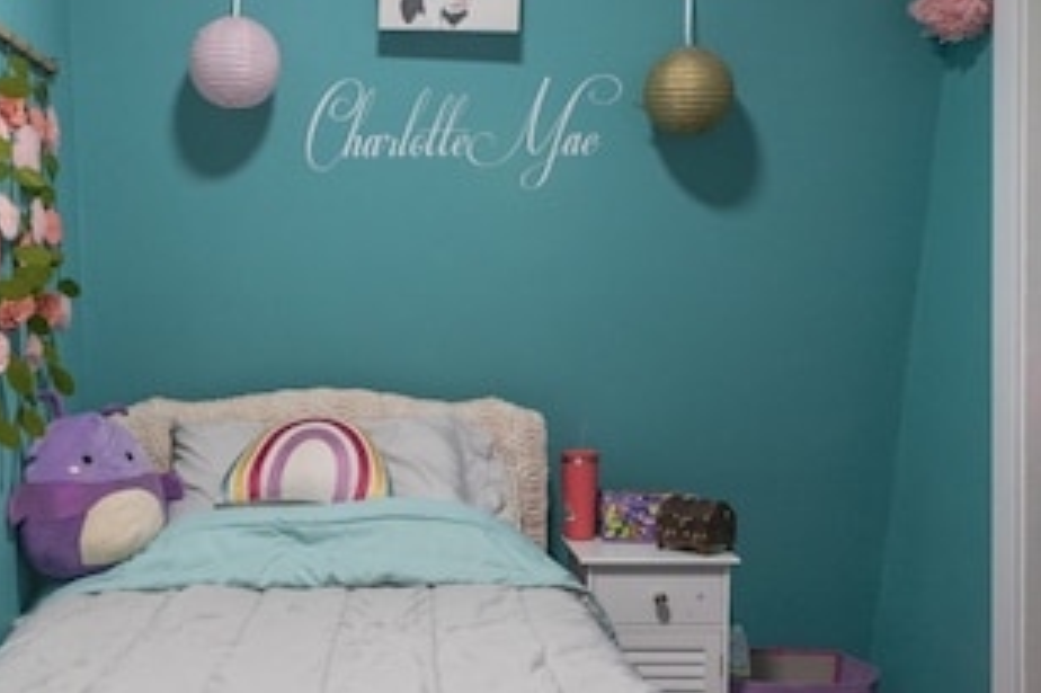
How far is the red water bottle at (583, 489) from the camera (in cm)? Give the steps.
Opposite edges: (578, 448), (583, 541)
Real span ~ 21.4 cm
Span in the image = sqrt((583 - 578)**2 + (541 - 448)**2) = 93 px
Focal length ~ 1610 px
Depth = focal length * real span / span in the image = 1610 * 21.4 / 93 = 370.5 cm
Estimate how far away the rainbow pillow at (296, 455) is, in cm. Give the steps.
Opposite edges: (225, 478), (388, 478)
Real span ~ 34.4 cm
Span in the image = 388 - 225 = 163 px
Depth = focal length * real span / span in the image = 1610 * 34.4 / 163 = 339.8 cm
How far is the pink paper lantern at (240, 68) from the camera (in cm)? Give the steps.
Opposite edges: (234, 13), (234, 111)
Real span ~ 21.6 cm
Span in the image = 111 - 13 = 98 px
Depth = focal length * real span / span in the image = 1610 * 21.6 / 98 = 354.9 cm
